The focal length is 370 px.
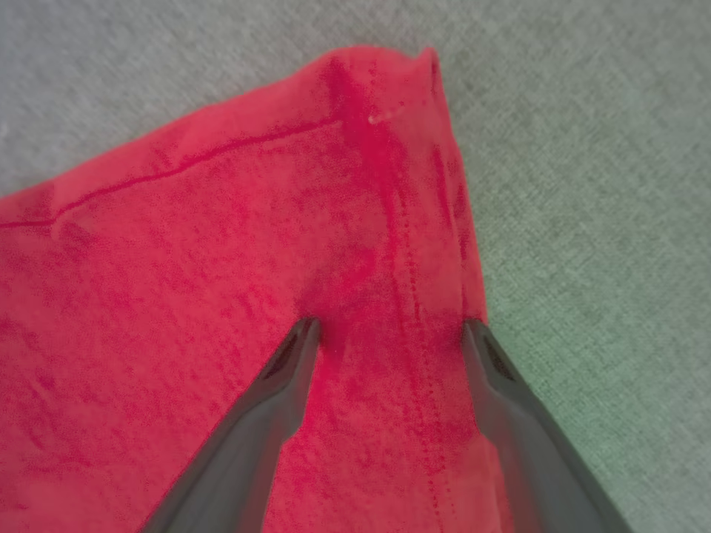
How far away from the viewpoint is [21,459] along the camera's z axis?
0.118 m

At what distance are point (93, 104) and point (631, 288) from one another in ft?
0.464

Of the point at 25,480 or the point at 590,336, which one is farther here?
the point at 25,480

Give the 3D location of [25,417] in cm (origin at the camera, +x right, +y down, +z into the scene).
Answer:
(-10.0, 4.6, 11.4)

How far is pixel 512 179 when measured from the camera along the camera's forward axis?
85mm

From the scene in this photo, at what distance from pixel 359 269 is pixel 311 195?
2.2 centimetres

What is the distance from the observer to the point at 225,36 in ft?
0.277

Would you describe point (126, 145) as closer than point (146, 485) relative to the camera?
Yes

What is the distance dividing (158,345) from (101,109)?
62mm

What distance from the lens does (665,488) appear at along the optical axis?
0.101 meters

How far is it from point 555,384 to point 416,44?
0.093m

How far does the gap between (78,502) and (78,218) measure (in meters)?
0.095

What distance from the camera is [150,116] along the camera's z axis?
90 millimetres

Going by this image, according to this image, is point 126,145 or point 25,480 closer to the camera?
point 126,145

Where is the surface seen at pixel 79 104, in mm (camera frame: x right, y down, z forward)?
(-67, -39, 91)

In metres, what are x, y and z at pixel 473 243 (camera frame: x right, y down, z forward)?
(0.030, -0.006, 0.090)

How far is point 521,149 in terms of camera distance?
83 millimetres

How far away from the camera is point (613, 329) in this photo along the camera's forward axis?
0.298ft

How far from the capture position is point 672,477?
0.100 meters

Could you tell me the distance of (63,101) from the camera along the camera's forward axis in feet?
0.301

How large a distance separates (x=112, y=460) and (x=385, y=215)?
0.371ft
